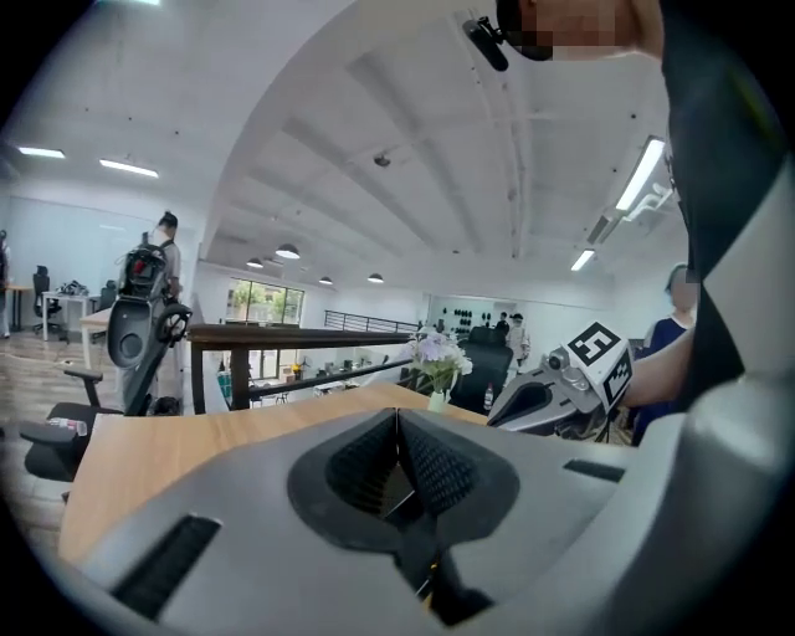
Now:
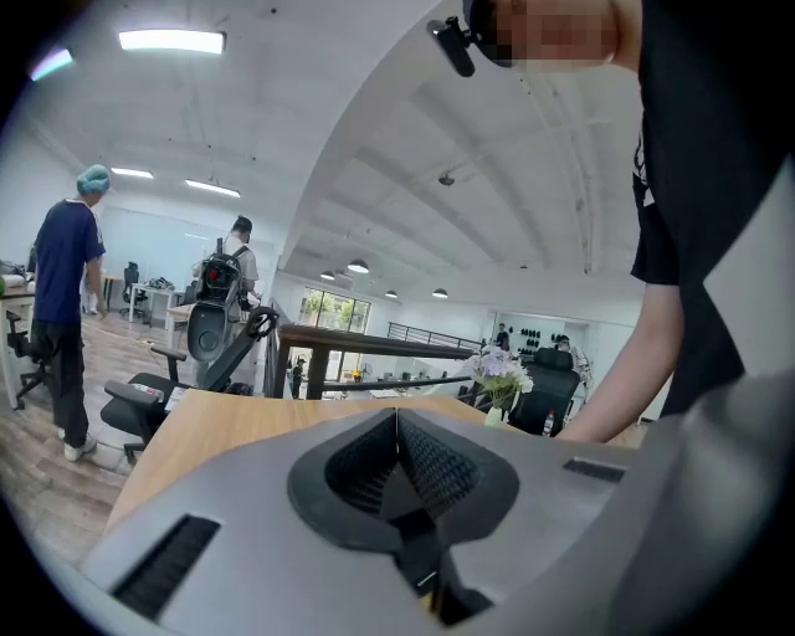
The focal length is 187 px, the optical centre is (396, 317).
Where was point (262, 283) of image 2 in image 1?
[183, 277]
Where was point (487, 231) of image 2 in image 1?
[421, 216]
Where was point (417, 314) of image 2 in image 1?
[354, 300]
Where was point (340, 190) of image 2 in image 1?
[269, 168]
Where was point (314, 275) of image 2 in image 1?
[240, 263]
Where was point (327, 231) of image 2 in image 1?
[253, 214]
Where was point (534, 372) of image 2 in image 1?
[471, 351]
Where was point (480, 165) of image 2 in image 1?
[418, 149]
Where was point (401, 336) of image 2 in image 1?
[338, 323]
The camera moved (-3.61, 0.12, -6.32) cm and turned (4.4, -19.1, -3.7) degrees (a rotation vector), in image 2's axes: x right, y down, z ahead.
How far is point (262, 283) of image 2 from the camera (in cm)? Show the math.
In image 1: (183, 277)
Lens distortion: too large to triangulate
Depth ~ 440.7 cm
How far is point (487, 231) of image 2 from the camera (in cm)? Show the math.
In image 1: (421, 216)
Lens distortion: too large to triangulate
Depth ~ 393.6 cm
